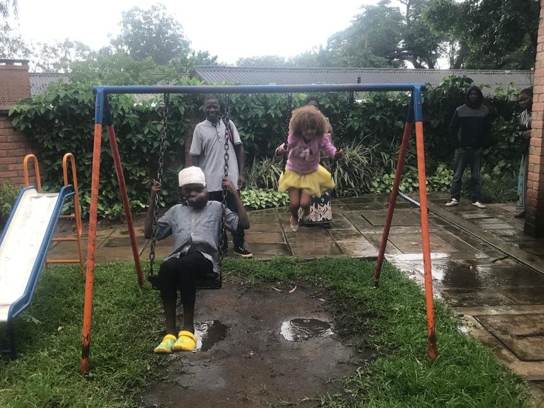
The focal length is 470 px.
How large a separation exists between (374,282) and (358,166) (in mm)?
5345

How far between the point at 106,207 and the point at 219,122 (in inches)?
137

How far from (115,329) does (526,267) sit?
4.10 m

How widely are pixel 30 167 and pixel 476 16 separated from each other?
12.6m

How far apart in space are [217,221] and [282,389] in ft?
4.38

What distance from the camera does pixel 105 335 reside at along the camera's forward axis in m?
3.46

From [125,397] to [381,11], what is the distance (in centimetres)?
4271

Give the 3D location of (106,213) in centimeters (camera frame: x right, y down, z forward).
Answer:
(-265, 15, 752)

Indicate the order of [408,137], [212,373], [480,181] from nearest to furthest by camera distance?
[212,373] → [408,137] → [480,181]

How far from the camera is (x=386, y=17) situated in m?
39.6

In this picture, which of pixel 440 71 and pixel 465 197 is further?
pixel 440 71

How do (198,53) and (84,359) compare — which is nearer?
(84,359)

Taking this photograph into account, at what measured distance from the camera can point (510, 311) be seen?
3865 millimetres

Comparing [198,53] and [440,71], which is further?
[198,53]

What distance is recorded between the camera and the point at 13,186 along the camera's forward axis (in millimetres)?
7136

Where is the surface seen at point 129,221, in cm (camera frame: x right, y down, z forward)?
(-126, 15, 417)

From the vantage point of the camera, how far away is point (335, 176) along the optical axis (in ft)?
30.6

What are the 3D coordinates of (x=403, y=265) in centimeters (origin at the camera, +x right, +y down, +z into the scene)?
(144, 68, 523)

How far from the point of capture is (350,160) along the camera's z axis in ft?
31.4

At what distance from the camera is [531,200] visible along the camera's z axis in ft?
19.9

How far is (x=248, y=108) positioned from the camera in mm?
8810

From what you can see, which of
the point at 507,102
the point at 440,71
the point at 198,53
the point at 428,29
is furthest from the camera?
the point at 428,29

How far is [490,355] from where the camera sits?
3025 mm
